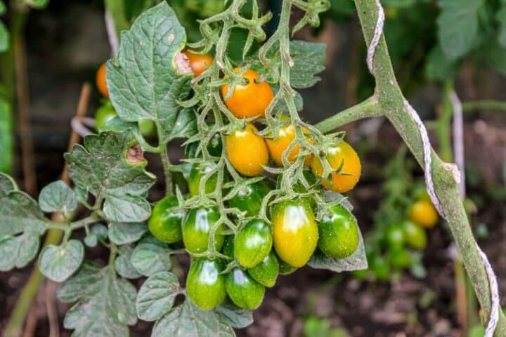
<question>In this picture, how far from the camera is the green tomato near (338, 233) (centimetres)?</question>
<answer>~54.7 centimeters</answer>
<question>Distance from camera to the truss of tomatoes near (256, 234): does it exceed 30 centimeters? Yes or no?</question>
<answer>yes</answer>
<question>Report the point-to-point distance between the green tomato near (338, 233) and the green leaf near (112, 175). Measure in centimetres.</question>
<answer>~16.0 centimeters</answer>
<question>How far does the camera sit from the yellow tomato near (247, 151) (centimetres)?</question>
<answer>~54.9 centimeters</answer>
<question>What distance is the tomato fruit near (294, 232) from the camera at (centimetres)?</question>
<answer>~53.2 centimeters</answer>
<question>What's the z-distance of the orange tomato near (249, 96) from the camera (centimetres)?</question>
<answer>~55.2 centimeters</answer>
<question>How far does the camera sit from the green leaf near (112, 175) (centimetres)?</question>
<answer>~60.6 centimeters</answer>
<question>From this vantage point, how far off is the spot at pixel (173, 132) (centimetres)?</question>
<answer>~60.1 centimeters</answer>
